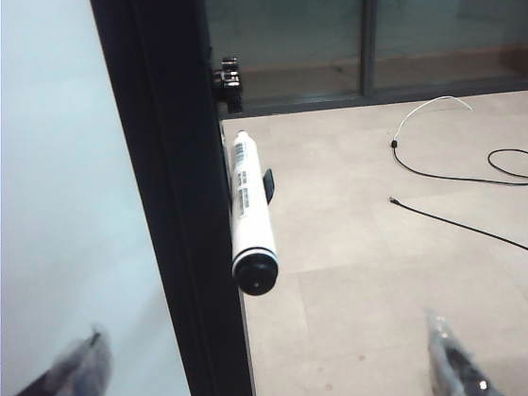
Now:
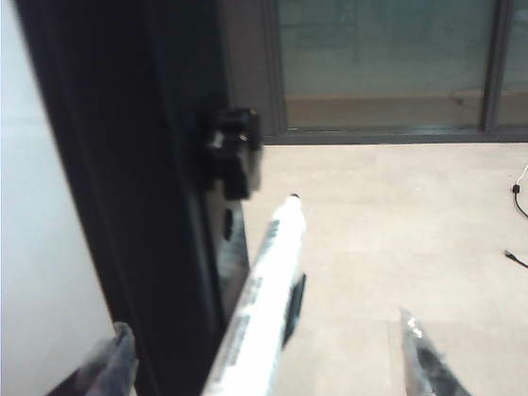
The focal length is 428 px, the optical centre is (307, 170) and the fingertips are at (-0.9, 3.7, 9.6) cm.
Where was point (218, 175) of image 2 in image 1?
[222, 98]
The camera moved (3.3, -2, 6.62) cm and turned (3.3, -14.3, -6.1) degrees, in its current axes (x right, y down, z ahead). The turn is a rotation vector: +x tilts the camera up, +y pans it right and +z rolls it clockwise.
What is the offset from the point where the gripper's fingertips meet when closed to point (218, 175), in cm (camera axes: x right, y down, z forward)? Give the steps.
In image 1: (222, 98)
Lens distortion: small
With the camera's turn undone = (222, 98) rotated by (-3.3, 14.3, 6.1) degrees = (337, 121)
Disparity in x = 337 - 218 = 119 px
Pixels from centre = 337 - 307 = 30 px
Depth = (focal length * move right - pixels from centre * move ahead) / disparity = (428 * 3.3 - 30 * 6.62) / 119 = (1412.4 - 198.6) / 119 = 1213.8 / 119 = 10.2 cm
Right of the camera = (x - centre x) * depth / focal length = (218 - 307) * 10.2 / 428 = -2.1 cm
Down from the camera = (y - centre y) * depth / focal length = (175 - 170) * 10.2 / 428 = 0.1 cm
Offset = (right, down, depth) - fingertips = (-2.1, 0.1, 10.2) - (-0.9, 3.7, 9.6) = (-1.2, -3.6, 0.6) cm
Is that point where the fingertips would close? no
